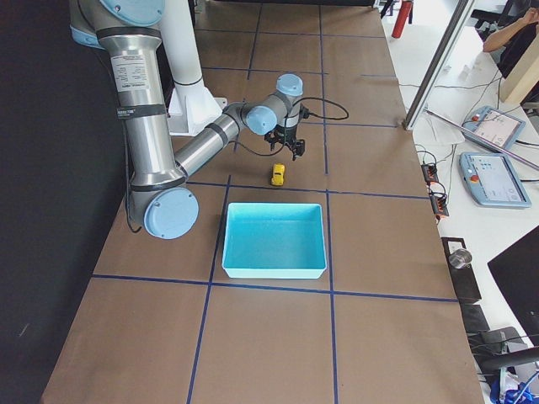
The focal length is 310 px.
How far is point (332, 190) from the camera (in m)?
1.24
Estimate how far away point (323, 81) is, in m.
1.66
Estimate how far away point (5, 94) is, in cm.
72.7
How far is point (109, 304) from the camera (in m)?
0.99
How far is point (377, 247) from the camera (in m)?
1.10
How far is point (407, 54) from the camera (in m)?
1.99
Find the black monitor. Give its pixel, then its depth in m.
(515, 269), 0.906 m
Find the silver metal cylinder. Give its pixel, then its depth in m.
(461, 257), 1.090 m
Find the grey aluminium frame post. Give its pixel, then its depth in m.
(460, 13), 1.028 m
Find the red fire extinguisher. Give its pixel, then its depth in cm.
(404, 13), 195.6 cm
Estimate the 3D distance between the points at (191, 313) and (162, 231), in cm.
43.1
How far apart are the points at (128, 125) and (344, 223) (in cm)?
80.9
